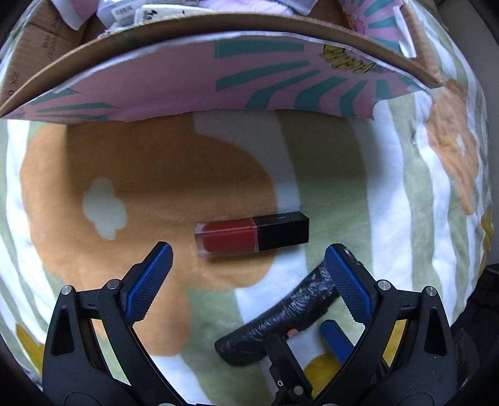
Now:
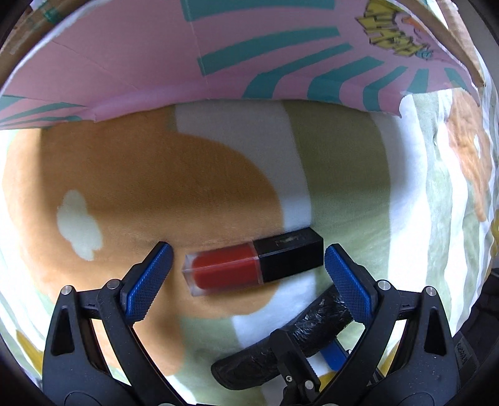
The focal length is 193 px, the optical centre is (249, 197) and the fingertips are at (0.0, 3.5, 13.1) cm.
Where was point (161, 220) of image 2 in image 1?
[179, 201]
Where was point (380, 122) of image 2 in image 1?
[355, 125]
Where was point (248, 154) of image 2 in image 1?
[249, 150]
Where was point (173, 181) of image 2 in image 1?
[191, 169]
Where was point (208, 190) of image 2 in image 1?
[218, 176]
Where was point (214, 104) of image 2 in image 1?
[223, 112]
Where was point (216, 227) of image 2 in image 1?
[224, 206]
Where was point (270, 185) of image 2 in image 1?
[266, 173]
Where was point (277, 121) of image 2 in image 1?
[271, 124]
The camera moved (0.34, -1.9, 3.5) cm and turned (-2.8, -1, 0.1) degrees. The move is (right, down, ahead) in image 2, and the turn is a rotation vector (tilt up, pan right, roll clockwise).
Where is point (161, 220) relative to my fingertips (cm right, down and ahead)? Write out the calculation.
Match in image 1: (179, 201)
Lens distortion: too large to triangulate
Depth by eye: about 11.2 cm
Right of the camera: about -5.6 cm
Down from the camera: about 1.5 cm
From the fingertips = (right, down, depth) - fingertips = (-5.6, 1.5, 11.2) - (0.0, 3.5, 13.1) = (-5.6, -2.0, -1.9) cm
Between the fingers? no
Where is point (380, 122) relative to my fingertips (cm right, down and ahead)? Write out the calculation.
Match in image 1: (355, 125)
Lens distortion: too large to triangulate
Depth by eye: about 12.0 cm
Right of the camera: about 10.6 cm
Down from the camera: about -6.0 cm
From the fingertips = (right, down, depth) - fingertips = (10.6, -6.0, 12.0) - (0.0, 3.5, 13.1) = (10.6, -9.5, -1.1) cm
Between the fingers? no
